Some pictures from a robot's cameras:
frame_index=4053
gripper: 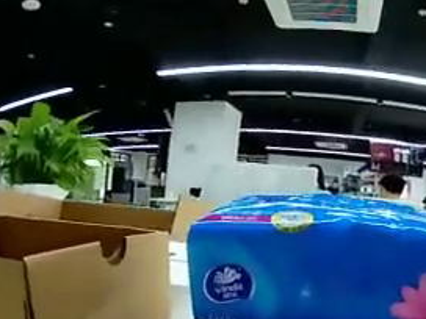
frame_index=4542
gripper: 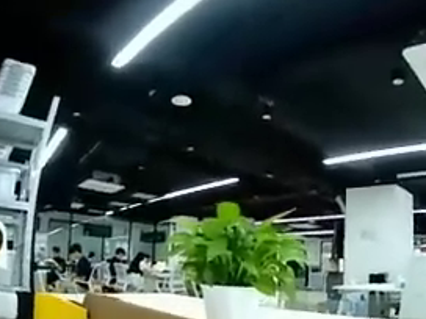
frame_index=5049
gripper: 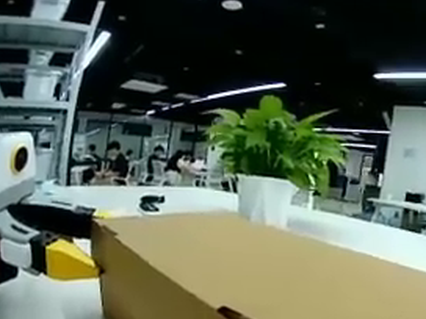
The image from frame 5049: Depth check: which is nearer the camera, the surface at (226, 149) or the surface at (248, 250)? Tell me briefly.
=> It looks like the surface at (248, 250) is nearer.
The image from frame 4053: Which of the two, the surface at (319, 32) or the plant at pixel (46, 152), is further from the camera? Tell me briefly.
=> The surface at (319, 32), I'd say.
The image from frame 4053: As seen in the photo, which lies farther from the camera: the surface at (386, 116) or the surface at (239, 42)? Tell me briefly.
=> The surface at (386, 116) is further.
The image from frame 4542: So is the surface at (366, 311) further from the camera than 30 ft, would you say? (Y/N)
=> N
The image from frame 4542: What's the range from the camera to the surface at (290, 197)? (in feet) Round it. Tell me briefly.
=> The camera is 17 ft from the surface at (290, 197).
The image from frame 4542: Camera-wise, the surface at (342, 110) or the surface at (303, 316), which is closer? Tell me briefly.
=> I'd say the surface at (303, 316).
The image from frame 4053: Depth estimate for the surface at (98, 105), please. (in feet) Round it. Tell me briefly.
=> Maybe 17 ft.
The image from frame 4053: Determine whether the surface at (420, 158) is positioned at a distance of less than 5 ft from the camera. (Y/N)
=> N
